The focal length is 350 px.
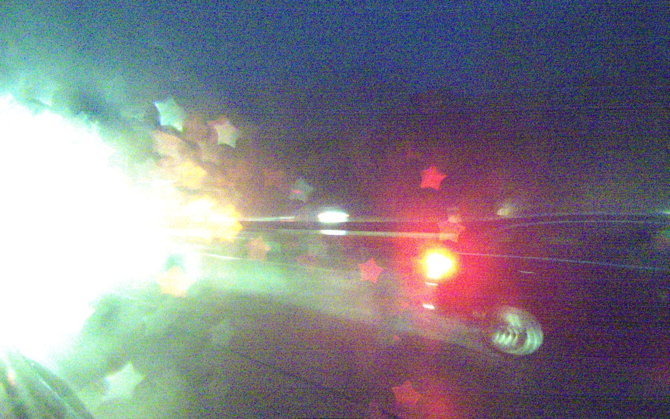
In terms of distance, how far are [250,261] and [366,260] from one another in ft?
12.2

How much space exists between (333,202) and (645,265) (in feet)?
107

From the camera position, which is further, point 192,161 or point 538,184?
point 192,161

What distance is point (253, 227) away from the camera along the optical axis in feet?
39.7

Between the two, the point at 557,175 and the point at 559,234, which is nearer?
the point at 559,234

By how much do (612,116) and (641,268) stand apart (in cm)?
2635

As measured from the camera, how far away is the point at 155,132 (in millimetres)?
61235

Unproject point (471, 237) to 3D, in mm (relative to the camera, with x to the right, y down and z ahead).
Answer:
(1565, 311, 3848)

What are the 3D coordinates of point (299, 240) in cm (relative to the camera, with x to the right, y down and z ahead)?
(-90, 94, 1042)

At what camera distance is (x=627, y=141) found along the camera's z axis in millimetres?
24421

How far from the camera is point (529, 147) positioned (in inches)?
922

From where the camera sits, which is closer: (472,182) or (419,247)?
(419,247)

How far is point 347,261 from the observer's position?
956 cm

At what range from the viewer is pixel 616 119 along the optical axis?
900 inches

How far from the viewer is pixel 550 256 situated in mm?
3024

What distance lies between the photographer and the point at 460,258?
379 centimetres

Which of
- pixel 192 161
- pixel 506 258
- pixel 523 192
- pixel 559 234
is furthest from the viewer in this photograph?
pixel 192 161

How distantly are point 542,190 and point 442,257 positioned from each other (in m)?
23.7

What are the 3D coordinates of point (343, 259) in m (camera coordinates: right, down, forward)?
(0.37, 1.39, 9.80)

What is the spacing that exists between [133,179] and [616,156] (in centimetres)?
8124

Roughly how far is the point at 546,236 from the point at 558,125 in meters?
25.4

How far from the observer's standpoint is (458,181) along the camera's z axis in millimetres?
29449

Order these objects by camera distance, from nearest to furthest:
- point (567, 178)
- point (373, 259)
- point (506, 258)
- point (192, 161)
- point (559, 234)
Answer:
point (559, 234), point (506, 258), point (373, 259), point (567, 178), point (192, 161)
